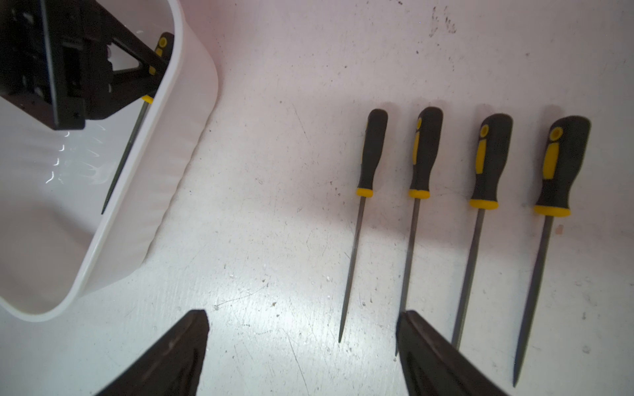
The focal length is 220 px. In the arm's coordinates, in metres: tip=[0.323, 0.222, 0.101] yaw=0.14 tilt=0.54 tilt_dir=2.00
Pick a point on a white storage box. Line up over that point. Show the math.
White storage box: pixel (69, 249)
Where the gripper would land: (327, 269)
Offset right in the picture ~ -0.262 m
Offset up in the picture ~ 0.007 m
Picture right, in the arm's axes = (cos(yaw), sin(yaw)) = (cos(0.14), sin(0.14)) = (0.990, 0.140)
Picture up, in the arm's axes = (-sin(yaw), cos(yaw)) = (-0.140, 0.990)
Move = offset right * picture right + offset up * picture up = -0.262 * (0.990, 0.140) + 0.007 * (-0.140, 0.990) = (-0.260, -0.030) m
New position = tip + move = (0.323, 0.222) + (-0.260, -0.030) = (0.063, 0.192) m
Distance to move = sqrt((-0.260)**2 + (-0.030)**2) = 0.262 m
Lined up to begin with (within 0.02 m)? 0.262 >= 0.02, so no
